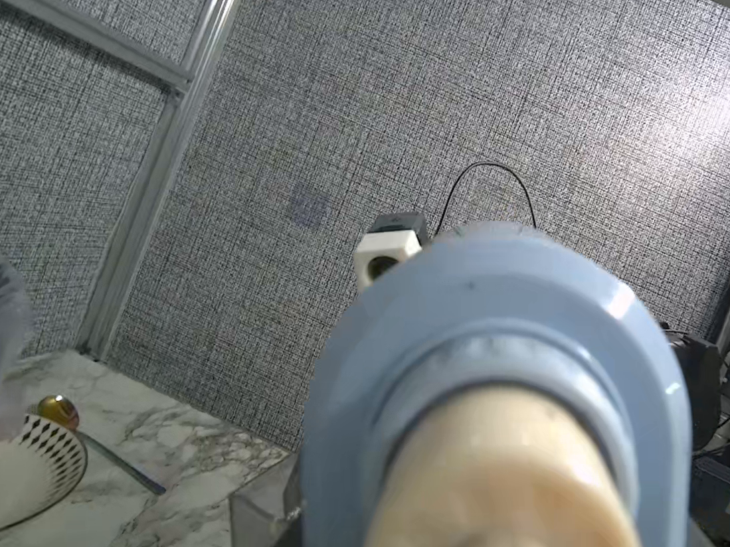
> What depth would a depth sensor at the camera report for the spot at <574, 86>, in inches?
26.1in
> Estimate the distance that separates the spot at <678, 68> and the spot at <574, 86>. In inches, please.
6.8in
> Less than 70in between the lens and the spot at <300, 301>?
yep
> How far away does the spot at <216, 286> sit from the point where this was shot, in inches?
34.5in
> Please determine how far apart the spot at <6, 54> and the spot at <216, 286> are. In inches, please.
15.4in
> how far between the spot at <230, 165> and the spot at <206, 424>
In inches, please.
15.6in
